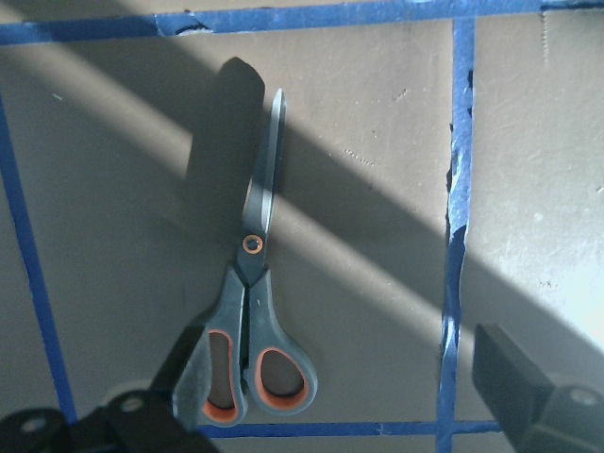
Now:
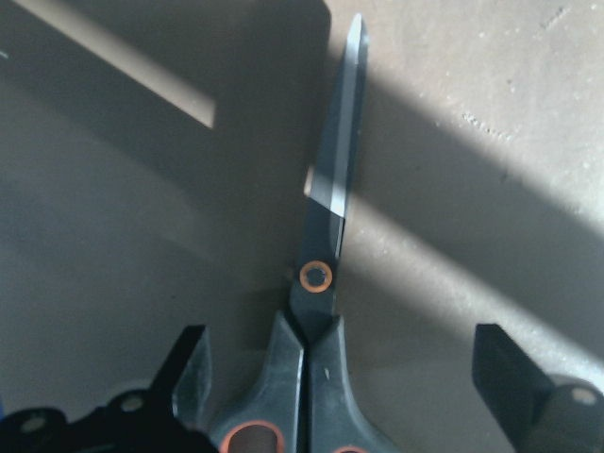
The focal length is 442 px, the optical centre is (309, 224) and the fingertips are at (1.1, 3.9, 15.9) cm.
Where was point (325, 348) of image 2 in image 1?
[258, 287]
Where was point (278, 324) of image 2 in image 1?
[229, 272]
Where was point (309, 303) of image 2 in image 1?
[248, 260]
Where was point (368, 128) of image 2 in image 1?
[286, 155]
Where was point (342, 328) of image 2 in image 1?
[269, 276]
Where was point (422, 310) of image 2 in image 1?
[320, 267]
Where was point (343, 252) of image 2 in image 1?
[270, 230]
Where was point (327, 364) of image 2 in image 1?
[259, 297]
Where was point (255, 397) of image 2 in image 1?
[214, 315]
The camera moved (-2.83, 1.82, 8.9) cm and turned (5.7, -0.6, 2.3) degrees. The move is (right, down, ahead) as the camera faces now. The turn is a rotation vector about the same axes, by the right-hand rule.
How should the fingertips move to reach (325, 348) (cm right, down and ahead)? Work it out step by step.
In image 1: (258, 287)
Lens distortion: small
Corrected for the turn = (258, 287) rotated by (-5.7, 0.6, -2.3) degrees = (265, 335)
Parallax in x = 265 - 325 = -60 px
Pixels from centre = 265 - 309 = -44 px
Depth = (focal length * move right - pixels from centre * move ahead) / parallax = (442 * (-2.83) - (-44) * 8.9) / (-60) = (-1250.86 - (-391.6)) / (-60) = -859.26 / (-60) = 14.3 cm
Right of the camera = (x - centre x) * depth / focal length = (325 - 309) * 14.3 / 442 = 0.5 cm
Down from the camera = (y - centre y) * depth / focal length = (348 - 224) * 14.3 / 442 = 4.0 cm
From the fingertips = (right, down, depth) - fingertips = (0.5, 4.0, 14.3) - (1.1, 3.9, 15.9) = (-0.6, 0.1, -1.6) cm
Between the fingers? yes
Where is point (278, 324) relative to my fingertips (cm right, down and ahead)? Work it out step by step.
In image 1: (229, 272)
Lens distortion: small
Corrected for the turn = (229, 272) rotated by (-5.7, 0.6, -2.3) degrees = (235, 320)
Parallax in x = 235 - 278 = -43 px
Pixels from centre = 235 - 309 = -74 px
Depth = (focal length * move right - pixels from centre * move ahead) / parallax = (442 * (-2.83) - (-74) * 8.9) / (-43) = (-1250.86 - (-658.6)) / (-43) = -592.26 / (-43) = 13.8 cm
Right of the camera = (x - centre x) * depth / focal length = (278 - 309) * 13.8 / 442 = -1.0 cm
Down from the camera = (y - centre y) * depth / focal length = (324 - 224) * 13.8 / 442 = 3.1 cm
From the fingertips = (right, down, depth) - fingertips = (-1.0, 3.1, 13.8) - (1.1, 3.9, 15.9) = (-2.1, -0.8, -2.1) cm
Between the fingers? maybe
